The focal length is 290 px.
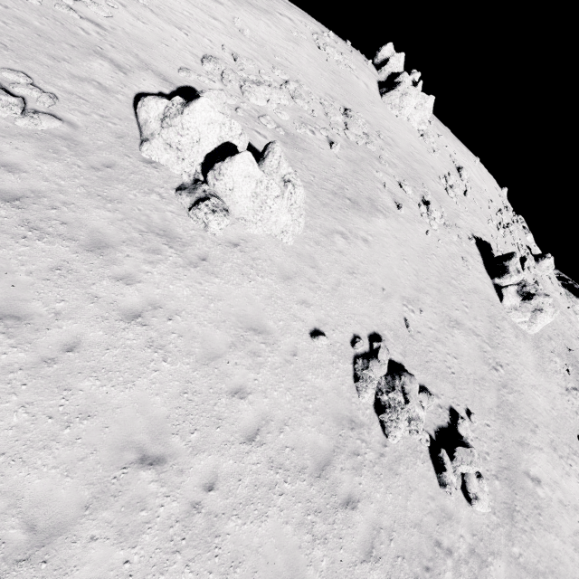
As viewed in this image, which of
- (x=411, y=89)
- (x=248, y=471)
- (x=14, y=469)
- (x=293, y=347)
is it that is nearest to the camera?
(x=14, y=469)

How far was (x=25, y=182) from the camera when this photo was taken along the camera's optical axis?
750cm

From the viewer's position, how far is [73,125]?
9234 millimetres

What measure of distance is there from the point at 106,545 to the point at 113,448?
1477 millimetres

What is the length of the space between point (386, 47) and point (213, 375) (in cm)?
3967

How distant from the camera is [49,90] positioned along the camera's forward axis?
946 cm

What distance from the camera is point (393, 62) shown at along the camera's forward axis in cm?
3175

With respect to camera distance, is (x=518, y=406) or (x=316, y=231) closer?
(x=316, y=231)

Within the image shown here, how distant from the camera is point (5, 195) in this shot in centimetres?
707

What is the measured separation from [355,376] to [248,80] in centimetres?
1774

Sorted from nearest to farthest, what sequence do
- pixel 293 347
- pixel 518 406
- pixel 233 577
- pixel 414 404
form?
pixel 233 577
pixel 293 347
pixel 414 404
pixel 518 406

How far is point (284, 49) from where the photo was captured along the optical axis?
22188 millimetres

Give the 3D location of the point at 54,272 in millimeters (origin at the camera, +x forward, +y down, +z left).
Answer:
(6727, -389, 5455)

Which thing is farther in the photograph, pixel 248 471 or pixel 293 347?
pixel 293 347

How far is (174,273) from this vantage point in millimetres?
8336

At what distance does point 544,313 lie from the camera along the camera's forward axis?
22.4 m

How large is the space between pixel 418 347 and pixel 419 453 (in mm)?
4738

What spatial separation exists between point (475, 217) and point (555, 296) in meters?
25.3

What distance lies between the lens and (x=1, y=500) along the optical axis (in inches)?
179

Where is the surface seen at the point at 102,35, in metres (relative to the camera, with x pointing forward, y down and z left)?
(12.43, -10.90, 8.02)

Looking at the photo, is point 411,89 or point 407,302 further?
point 411,89

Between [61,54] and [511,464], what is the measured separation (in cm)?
2459

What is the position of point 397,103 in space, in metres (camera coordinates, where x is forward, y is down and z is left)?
(28.67, -18.41, -10.71)
